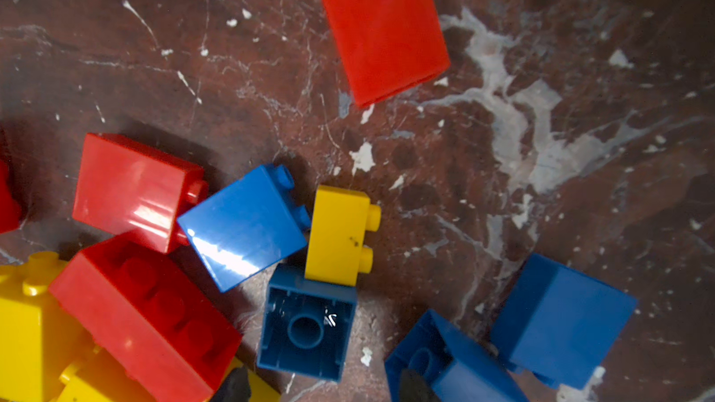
To be horizontally centred in the photo, the blue lego at (246, 228) would need to move right.
Given the location of the blue lego at (246, 228), the move that brings the yellow lego at (347, 215) there in camera terms is 1.4 inches to the left, 0.2 inches down and 0.1 inches forward.
